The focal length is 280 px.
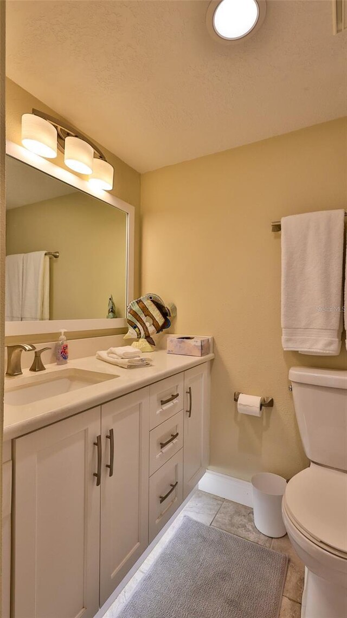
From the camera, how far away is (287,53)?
111 cm

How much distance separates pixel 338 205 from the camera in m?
1.46

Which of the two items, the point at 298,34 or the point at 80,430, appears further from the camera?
the point at 298,34

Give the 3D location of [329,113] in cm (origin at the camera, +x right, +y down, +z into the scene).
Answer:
(79, -100, 143)

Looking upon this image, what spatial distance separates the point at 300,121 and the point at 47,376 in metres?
1.81

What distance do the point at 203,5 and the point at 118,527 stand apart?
6.03ft

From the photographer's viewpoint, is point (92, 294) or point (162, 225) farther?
point (162, 225)

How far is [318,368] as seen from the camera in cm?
148

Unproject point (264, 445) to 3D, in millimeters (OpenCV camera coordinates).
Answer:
(536, 801, 1646)

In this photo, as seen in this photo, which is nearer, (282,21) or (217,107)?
(282,21)

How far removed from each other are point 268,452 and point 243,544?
0.46 meters

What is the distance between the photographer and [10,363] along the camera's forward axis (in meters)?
1.19

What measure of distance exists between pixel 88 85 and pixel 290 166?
1.11m

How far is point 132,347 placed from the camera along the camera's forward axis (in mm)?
1559

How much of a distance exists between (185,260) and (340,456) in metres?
1.36

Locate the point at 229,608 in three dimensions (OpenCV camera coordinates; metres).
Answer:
(0.22, 1.17, 1.09)

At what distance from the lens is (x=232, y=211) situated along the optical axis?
1747 millimetres

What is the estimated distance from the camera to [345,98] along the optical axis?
4.38ft

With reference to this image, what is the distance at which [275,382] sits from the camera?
1609 mm

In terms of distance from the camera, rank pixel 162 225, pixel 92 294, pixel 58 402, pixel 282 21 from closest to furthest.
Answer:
pixel 58 402
pixel 282 21
pixel 92 294
pixel 162 225

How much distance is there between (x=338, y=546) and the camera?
2.80 ft

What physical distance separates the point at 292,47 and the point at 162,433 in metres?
1.67

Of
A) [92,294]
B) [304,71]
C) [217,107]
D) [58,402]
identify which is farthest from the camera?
[92,294]
